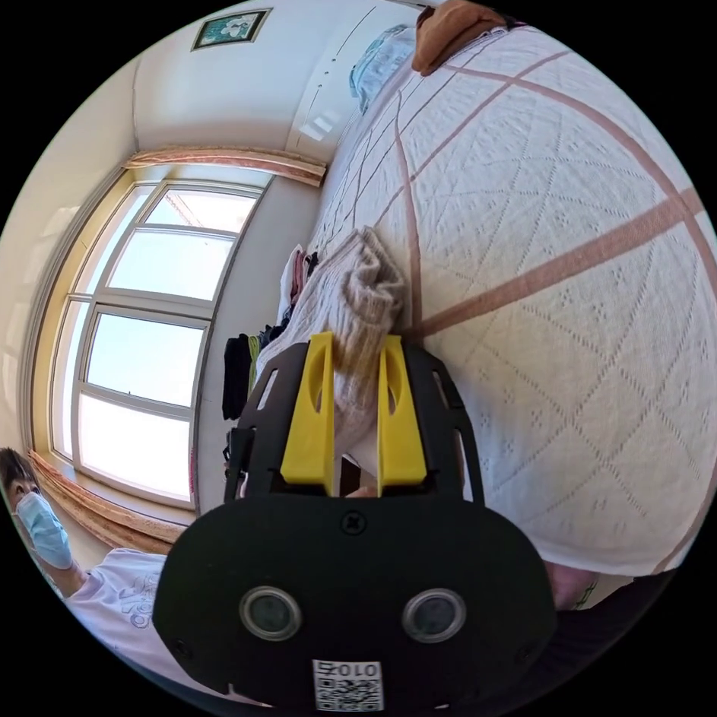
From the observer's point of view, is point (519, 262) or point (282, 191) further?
point (282, 191)

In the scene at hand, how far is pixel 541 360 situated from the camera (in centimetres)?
8.0

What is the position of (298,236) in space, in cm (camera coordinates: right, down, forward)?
(-49.1, -99.6, 154.5)

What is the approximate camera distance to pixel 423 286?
0.168 meters

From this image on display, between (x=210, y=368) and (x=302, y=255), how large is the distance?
3.352ft

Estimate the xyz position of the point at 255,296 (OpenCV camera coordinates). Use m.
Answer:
(-0.732, -0.443, 1.371)

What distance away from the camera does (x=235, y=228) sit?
5.176 feet

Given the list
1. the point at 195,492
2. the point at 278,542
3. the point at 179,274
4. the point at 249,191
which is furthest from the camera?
the point at 249,191

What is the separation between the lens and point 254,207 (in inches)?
57.56

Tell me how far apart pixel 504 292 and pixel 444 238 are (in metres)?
0.077

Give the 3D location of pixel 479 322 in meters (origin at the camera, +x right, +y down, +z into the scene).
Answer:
(0.074, -0.022, 0.117)

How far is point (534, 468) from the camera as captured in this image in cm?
7.3

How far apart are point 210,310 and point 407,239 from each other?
1.720 meters

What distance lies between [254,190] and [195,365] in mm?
1837

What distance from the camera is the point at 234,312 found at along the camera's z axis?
130.5cm

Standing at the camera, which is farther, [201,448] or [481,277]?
[201,448]

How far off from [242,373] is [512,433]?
3.245 feet

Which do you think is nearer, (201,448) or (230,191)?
(201,448)

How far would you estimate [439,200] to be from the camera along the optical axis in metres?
0.157

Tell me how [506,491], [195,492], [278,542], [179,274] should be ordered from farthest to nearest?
[179,274], [195,492], [506,491], [278,542]

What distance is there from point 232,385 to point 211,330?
0.657 metres

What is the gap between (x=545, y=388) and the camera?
0.250 feet

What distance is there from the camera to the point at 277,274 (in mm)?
1449
